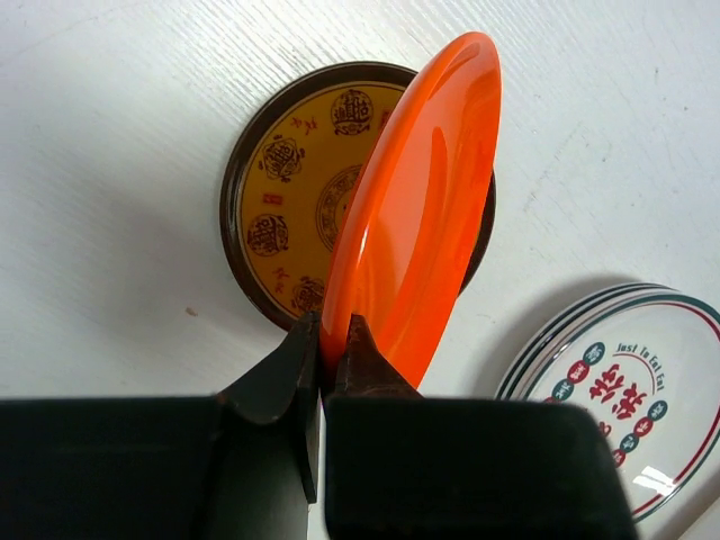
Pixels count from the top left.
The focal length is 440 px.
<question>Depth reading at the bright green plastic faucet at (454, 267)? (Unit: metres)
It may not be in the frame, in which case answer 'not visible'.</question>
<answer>not visible</answer>
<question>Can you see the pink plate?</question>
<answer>No.</answer>
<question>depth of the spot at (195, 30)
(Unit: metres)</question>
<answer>Approx. 0.200 m.</answer>
